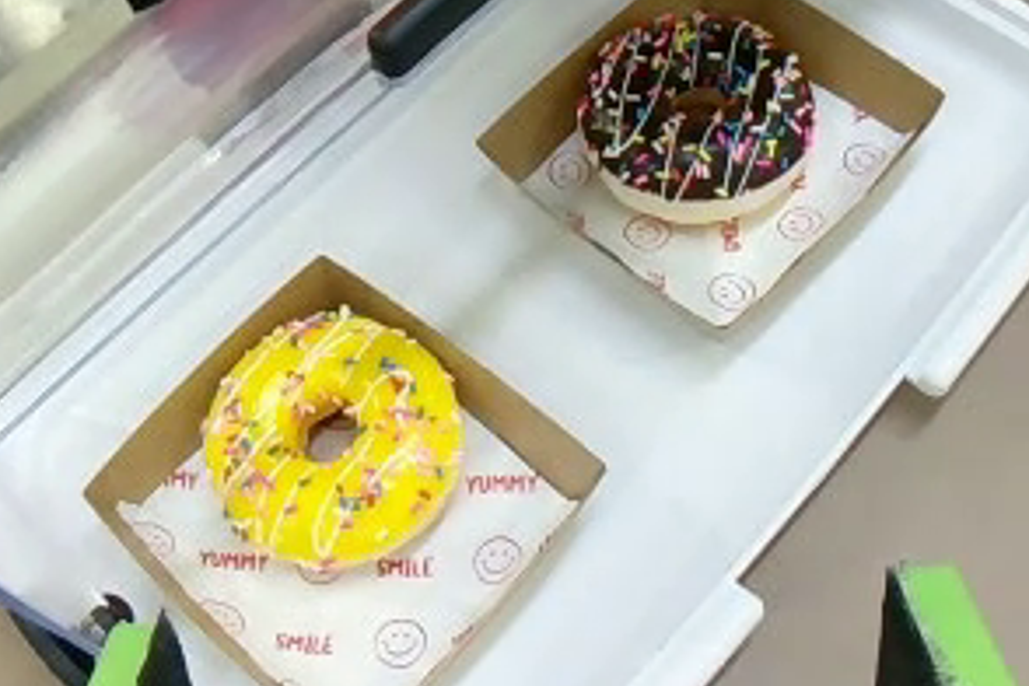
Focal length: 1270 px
Question: In this photo, which edge of the yellow-iced sprinkled donut at (x=348, y=512) faces toward the sprinkled chocolate donut at (x=698, y=103): left or right?
[1] left
[2] right
Answer: [2] right

Question: Leave the leftmost of the two items and take the other. Which one gets taken, the sprinkled chocolate donut at (x=698, y=103) or the yellow-iced sprinkled donut at (x=348, y=512)?
[1] the sprinkled chocolate donut
[2] the yellow-iced sprinkled donut
Answer: [1] the sprinkled chocolate donut

Question: If pixels are streamed from the bottom row upward, does the sprinkled chocolate donut at (x=698, y=103) arrive after the yellow-iced sprinkled donut at (x=348, y=512)?
[1] no
[2] yes
Answer: [2] yes

Question: Sweeping your gaze up the frame from its lower edge, which would you notice first, the sprinkled chocolate donut at (x=698, y=103) or the yellow-iced sprinkled donut at (x=348, y=512)?
[1] the sprinkled chocolate donut
[2] the yellow-iced sprinkled donut
Answer: [2] the yellow-iced sprinkled donut

